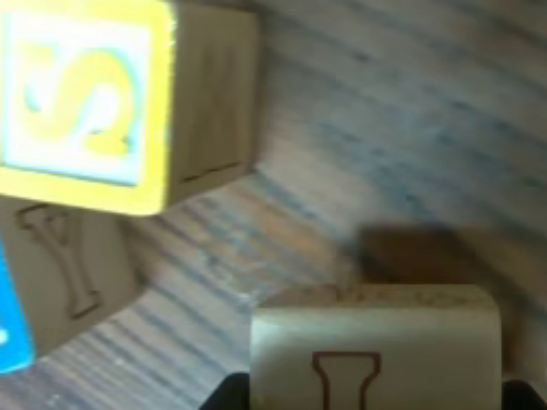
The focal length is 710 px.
The yellow-faced cube at 83,96 appears at a camera distance of 4.1in.
The point at 309,16 and the point at 113,332 differ in depth, and the closer of them is the point at 309,16.
The point at 126,7 appears at a camera distance of 3.9in.
The z-distance from the camera to the point at 528,291 is 4.6in.
